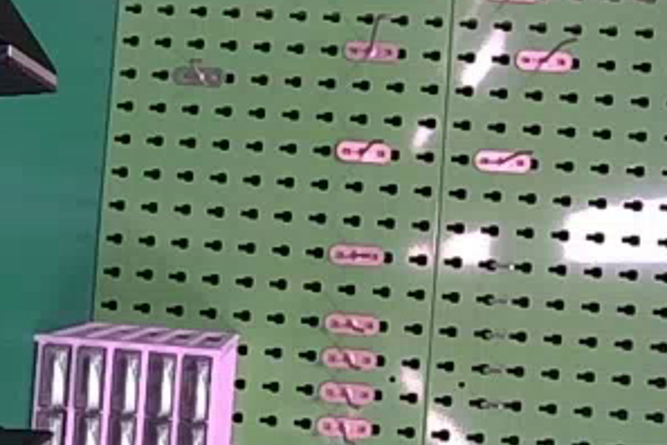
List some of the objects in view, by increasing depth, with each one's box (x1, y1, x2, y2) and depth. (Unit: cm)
1. pink pegboard hook: [517, 49, 575, 74], 69.0 cm
2. pink pegboard hook: [474, 151, 534, 173], 69.3 cm
3. pink pegboard hook: [317, 416, 375, 443], 69.6 cm
4. pink pegboard hook: [319, 382, 377, 407], 69.8 cm
5. pink pegboard hook: [321, 348, 377, 371], 69.9 cm
6. pink pegboard hook: [337, 139, 393, 164], 69.9 cm
7. pink pegboard hook: [326, 312, 382, 337], 70.1 cm
8. pink pegboard hook: [330, 245, 386, 267], 70.2 cm
9. pink pegboard hook: [346, 13, 400, 63], 70.6 cm

